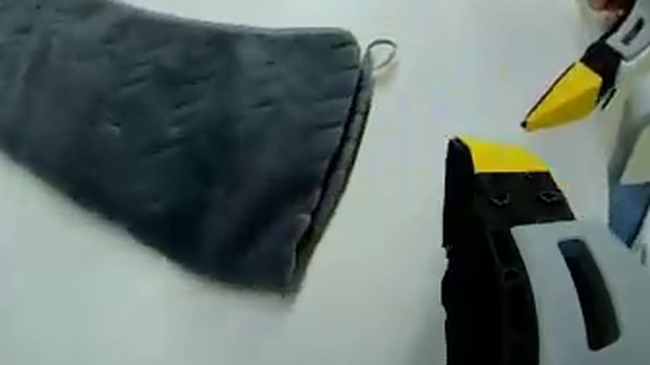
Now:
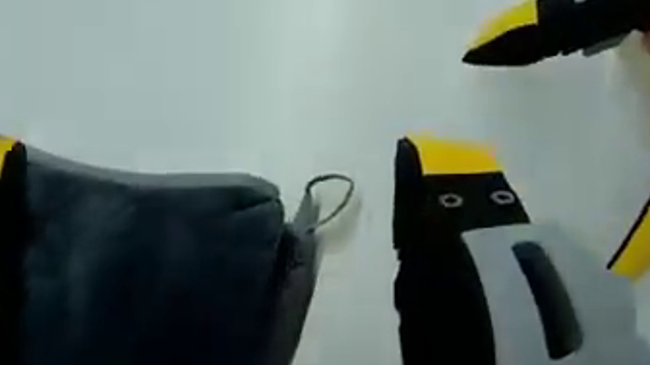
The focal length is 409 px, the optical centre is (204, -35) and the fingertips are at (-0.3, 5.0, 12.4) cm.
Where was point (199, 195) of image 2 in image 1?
[309, 39]
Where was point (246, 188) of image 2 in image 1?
[338, 34]
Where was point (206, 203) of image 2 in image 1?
[316, 44]
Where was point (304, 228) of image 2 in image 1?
[367, 68]
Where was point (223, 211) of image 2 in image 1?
[328, 48]
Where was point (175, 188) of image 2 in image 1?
[289, 35]
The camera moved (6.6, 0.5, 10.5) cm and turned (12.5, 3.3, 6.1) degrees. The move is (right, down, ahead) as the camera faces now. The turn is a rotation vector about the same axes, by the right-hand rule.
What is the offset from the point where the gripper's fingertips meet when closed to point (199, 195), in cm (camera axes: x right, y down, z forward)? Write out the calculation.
Match in image 1: (309, 39)
Lens distortion: too large to triangulate
Depth by eye ≈ 14.0 cm
Right of the camera ≈ -0.2 cm
Down from the camera ≈ 8.9 cm
From the fingertips = (right, down, depth) − fingertips = (-0.2, 8.9, 14.0) − (-0.3, 5.0, 12.4) = (0.1, 3.9, 1.6) cm
Would the fingertips close on that exact spot? no
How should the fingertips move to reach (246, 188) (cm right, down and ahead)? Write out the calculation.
Match in image 1: (338, 34)
Lens distortion: too large to triangulate
Depth by eye ≈ 13.9 cm
Right of the camera ≈ 1.6 cm
Down from the camera ≈ 8.5 cm
From the fingertips = (right, down, depth) − fingertips = (1.6, 8.5, 13.9) − (-0.3, 5.0, 12.4) = (1.9, 3.5, 1.5) cm
Would the fingertips close on that exact spot? no
